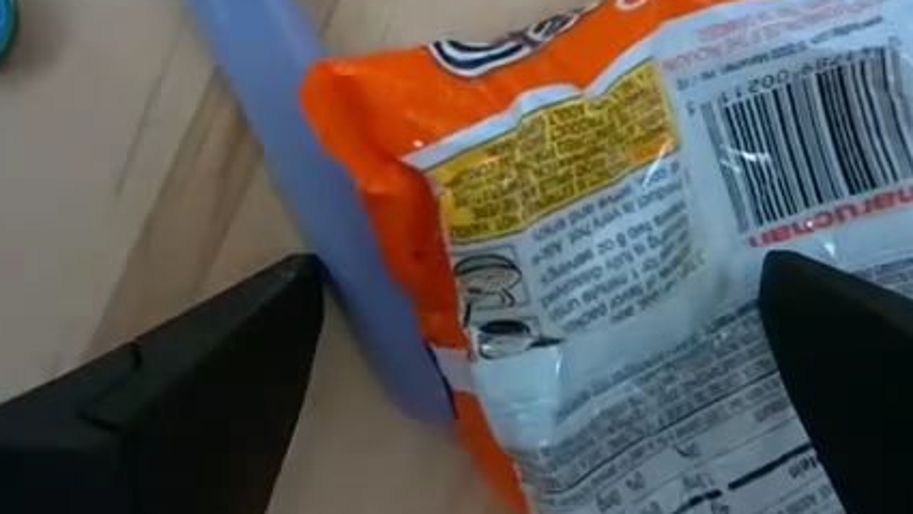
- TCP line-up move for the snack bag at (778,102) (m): right: 0.036, up: 0.028
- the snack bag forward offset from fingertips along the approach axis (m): 0.005
